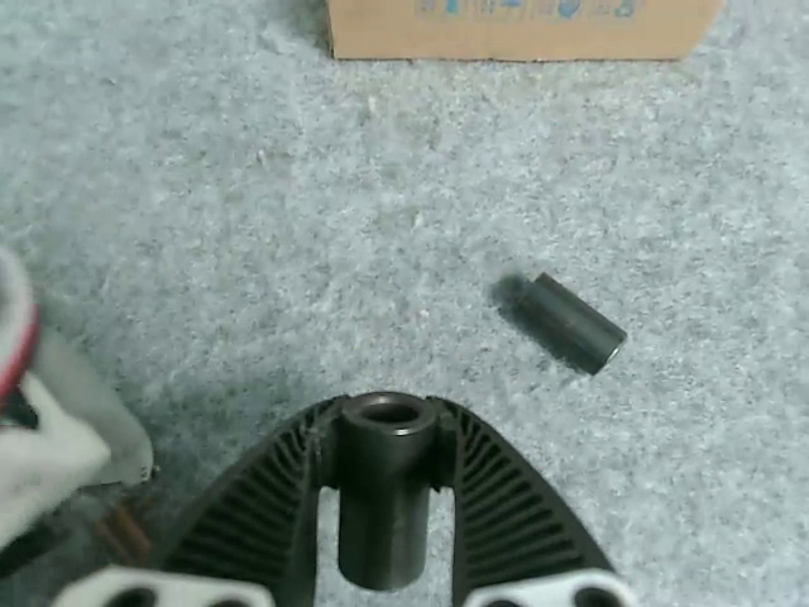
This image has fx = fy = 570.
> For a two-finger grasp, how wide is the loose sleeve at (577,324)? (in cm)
I'd say 2.0 cm.
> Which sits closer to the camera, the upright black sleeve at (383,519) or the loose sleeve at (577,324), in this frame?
The closer one is the upright black sleeve.
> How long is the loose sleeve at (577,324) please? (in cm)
I'd say 3.5 cm.
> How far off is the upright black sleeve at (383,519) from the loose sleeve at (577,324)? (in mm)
It comes to 93 mm.
